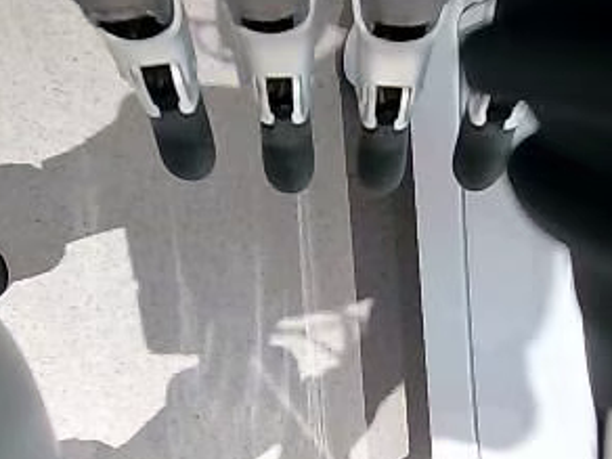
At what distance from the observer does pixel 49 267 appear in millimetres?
662

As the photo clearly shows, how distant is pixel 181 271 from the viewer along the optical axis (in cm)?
72.9

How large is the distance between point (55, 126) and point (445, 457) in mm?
537

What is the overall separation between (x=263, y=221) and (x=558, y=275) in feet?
1.199

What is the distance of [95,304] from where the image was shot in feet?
2.228

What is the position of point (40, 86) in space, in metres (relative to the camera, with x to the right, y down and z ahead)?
(-0.262, -0.134, 0.682)

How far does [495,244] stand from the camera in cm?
60.5

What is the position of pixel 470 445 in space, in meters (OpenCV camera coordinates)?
(0.173, 0.225, 0.635)

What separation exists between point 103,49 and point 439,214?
0.385 metres

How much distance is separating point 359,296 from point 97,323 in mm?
336

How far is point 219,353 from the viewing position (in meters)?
0.739

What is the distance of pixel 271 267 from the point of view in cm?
78.3

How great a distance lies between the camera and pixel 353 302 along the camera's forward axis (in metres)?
0.836

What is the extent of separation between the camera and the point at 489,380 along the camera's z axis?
0.609m

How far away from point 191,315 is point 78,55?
286 millimetres

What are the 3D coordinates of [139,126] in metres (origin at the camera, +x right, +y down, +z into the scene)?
(-0.179, -0.104, 0.725)

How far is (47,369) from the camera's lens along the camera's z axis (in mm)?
647
